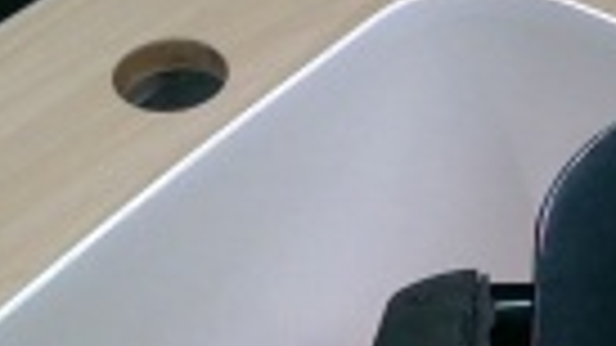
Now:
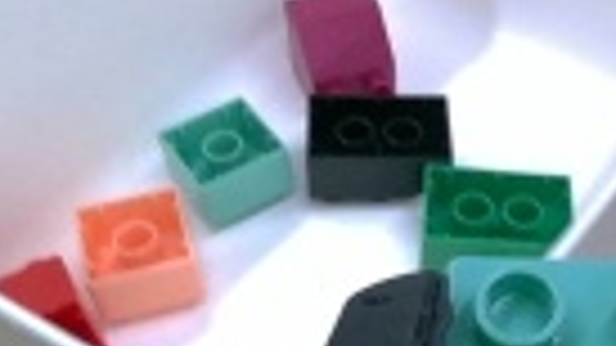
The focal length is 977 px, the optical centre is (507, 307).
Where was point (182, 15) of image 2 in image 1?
out of view
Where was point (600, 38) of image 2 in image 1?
out of view
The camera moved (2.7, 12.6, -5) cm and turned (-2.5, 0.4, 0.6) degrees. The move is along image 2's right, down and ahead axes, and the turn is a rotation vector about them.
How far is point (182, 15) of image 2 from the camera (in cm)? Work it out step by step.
Same point in image 1: out of view, so can't triangulate
Depth ≈ 31.8 cm
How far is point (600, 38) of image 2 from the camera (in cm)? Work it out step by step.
Same point in image 1: out of view, so can't triangulate
Depth ≈ 36.7 cm
